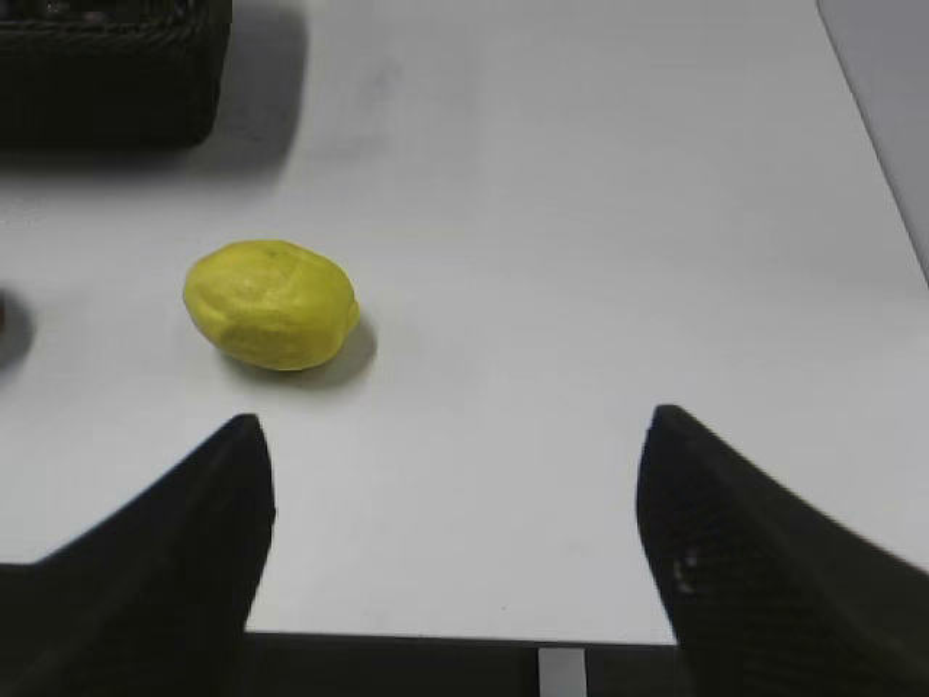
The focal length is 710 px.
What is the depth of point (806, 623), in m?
0.069
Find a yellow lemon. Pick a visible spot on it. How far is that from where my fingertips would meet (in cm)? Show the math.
Where the fingertips would meet: at (460, 471), depth ≈ 12.1 cm
Yellow lemon: at (272, 304), depth ≈ 34.6 cm
Forward = object depth - fingertip depth = 34.6 - 12.1 = 22.5 cm
Right of the fingertips ≈ -9.4 cm
Down from the fingertips ≈ -3.4 cm
Straight-line distance = sqrt(forward^2 + right^2 + down^2) = sqrt(22.5^2 + (-9.4)^2 + (-3.4)^2) = 24.6 cm
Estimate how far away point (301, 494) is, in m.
0.346
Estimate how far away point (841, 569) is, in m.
0.073
